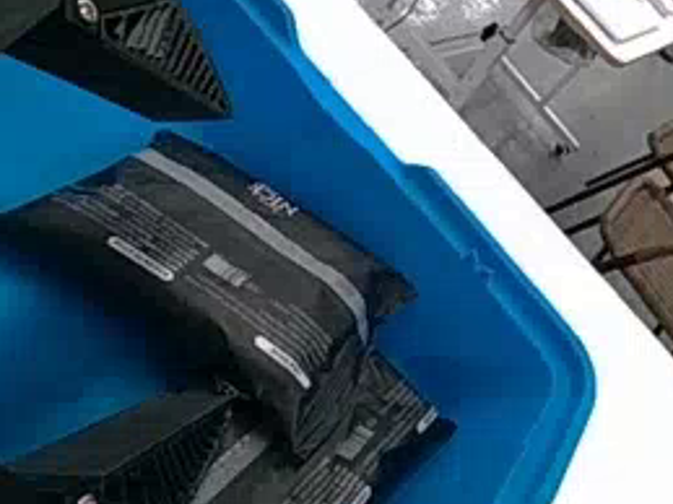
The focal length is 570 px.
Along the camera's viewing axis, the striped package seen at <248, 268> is 0.206 m out.
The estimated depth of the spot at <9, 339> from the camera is 0.208 m.
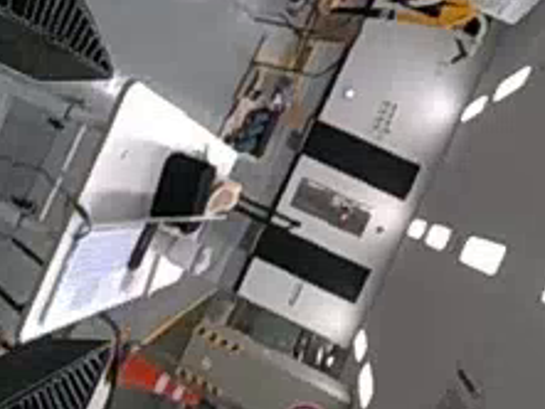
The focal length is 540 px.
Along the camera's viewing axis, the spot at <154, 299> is 5.601 m out.
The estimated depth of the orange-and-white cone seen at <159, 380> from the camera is 4.647 m.
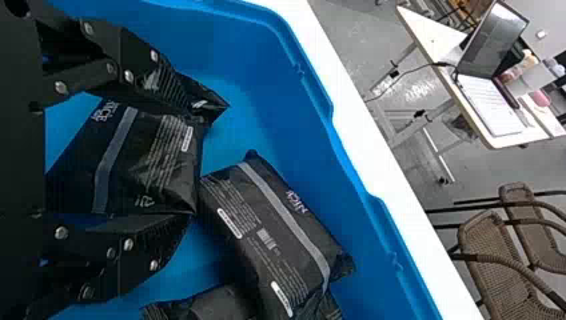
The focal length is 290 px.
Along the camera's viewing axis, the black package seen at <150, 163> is 0.183 m out.
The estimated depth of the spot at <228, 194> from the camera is 0.206 m.
